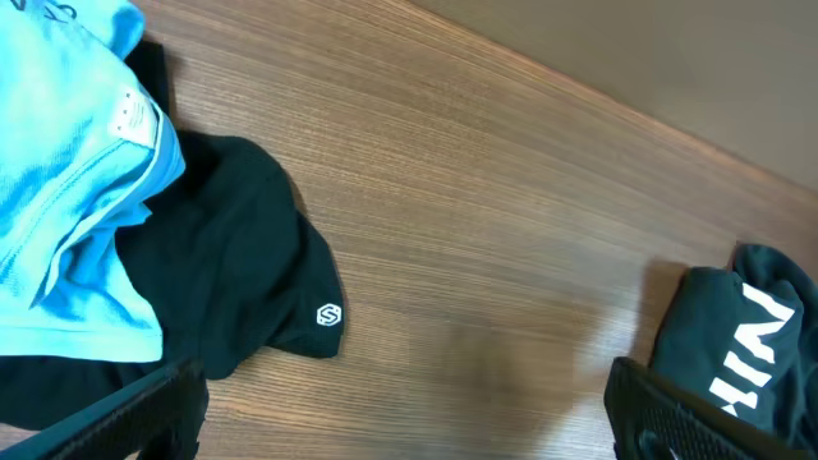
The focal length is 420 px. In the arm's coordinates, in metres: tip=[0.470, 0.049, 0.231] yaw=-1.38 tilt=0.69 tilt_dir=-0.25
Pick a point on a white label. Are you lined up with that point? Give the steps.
White label: at (132, 125)
Spot straight below the gripper: (305, 320)
Error right in the picture ≈ -0.104 m
Error up in the picture ≈ 0.106 m
Picture right, in the arm's axes = (cos(yaw), sin(yaw)) = (cos(-1.38), sin(-1.38)) = (0.190, -0.982)
Picture up, in the arm's axes = (-sin(yaw), cos(yaw)) = (0.982, 0.190)
Move = error right × picture right + error up × picture up = -0.104 × (0.190, -0.982) + 0.106 × (0.982, 0.190) = (0.084, 0.122) m
Goal = tip + move = (0.470, 0.049) + (0.084, 0.122) = (0.554, 0.171) m
Distance to move = √(0.084² + 0.122²) = 0.148 m
Lined up (within 0.02 m)? 0.148 ≥ 0.02, so no
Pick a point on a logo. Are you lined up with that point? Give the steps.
Logo: at (330, 311)
Spot straight below the gripper: (305, 320)
Error right in the picture ≈ 0.018 m
Error up in the picture ≈ 0.007 m
Picture right, in the arm's axes = (cos(yaw), sin(yaw)) = (cos(-1.38), sin(-1.38)) = (0.190, -0.982)
Picture up, in the arm's axes = (-sin(yaw), cos(yaw)) = (0.982, 0.190)
Move = error right × picture right + error up × picture up = 0.018 × (0.190, -0.982) + 0.007 × (0.982, 0.190) = (0.010, -0.016) m
Goal = tip + move = (0.470, 0.049) + (0.010, -0.016) = (0.480, 0.033) m
Distance to move = √(0.010² + (-0.016)²) = 0.019 m
Lined up (within 0.02 m)? 0.019 < 0.02, so yes
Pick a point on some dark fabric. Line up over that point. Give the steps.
Dark fabric: at (225, 256)
Spot straight below the gripper: (305, 320)
Error right in the picture ≈ -0.057 m
Error up in the picture ≈ 0.043 m
Picture right, in the arm's axes = (cos(yaw), sin(yaw)) = (cos(-1.38), sin(-1.38)) = (0.190, -0.982)
Picture up, in the arm's axes = (-sin(yaw), cos(yaw)) = (0.982, 0.190)
Move = error right × picture right + error up × picture up = -0.057 × (0.190, -0.982) + 0.043 × (0.982, 0.190) = (0.031, 0.064) m
Goal = tip + move = (0.470, 0.049) + (0.031, 0.064) = (0.501, 0.113) m
Distance to move = √(0.031² + 0.064²) = 0.071 m
Lined up already (within 0.02 m)? 0.071 ≥ 0.02, so no
